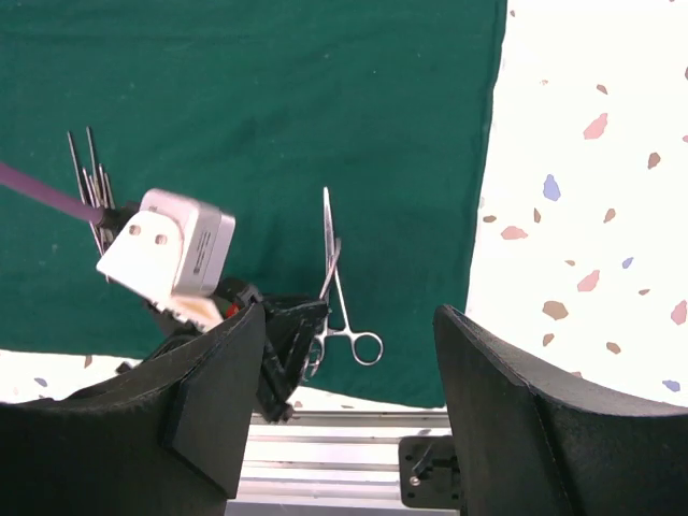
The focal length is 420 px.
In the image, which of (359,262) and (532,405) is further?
(359,262)

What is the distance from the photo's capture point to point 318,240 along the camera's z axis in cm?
36.2

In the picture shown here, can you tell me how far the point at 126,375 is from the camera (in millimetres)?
86

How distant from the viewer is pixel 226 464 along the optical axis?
10.5cm

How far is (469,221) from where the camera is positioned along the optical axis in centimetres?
34.0

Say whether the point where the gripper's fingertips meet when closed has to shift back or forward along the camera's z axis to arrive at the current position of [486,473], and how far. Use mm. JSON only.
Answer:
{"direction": "back", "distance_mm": 56}

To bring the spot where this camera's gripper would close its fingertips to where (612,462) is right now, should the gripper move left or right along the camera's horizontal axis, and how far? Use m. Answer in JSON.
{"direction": "right", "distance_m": 0.034}

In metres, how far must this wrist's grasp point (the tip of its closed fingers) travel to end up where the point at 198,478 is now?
0.075

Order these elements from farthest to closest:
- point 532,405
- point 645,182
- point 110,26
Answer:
point 110,26 > point 645,182 > point 532,405

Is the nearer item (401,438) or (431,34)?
(431,34)

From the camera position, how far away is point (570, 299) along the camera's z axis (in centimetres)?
34.4

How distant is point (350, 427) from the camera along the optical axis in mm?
399

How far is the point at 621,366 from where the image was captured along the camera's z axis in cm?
35.1

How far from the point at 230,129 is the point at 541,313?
0.301 m

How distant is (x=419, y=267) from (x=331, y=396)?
0.487 ft

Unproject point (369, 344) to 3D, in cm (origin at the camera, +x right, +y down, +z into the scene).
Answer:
(1.5, 7.1, 37.5)

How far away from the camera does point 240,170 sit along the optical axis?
35.8 cm

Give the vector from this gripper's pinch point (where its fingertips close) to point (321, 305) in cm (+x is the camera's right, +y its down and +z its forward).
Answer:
(-2.2, 1.4, 18.1)

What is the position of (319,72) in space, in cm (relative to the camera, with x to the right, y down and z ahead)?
(-2.6, -15.1, 33.1)

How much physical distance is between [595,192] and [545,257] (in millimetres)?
61

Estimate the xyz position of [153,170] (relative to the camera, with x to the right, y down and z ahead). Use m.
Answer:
(-0.175, -0.083, 0.369)

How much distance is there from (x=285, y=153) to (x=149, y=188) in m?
0.129

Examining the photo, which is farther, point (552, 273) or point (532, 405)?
point (552, 273)

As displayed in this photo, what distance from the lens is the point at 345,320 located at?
0.372m

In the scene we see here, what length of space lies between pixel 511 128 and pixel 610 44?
86 mm

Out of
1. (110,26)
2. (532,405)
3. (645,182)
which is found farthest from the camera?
(110,26)

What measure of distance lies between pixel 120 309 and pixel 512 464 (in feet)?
1.346
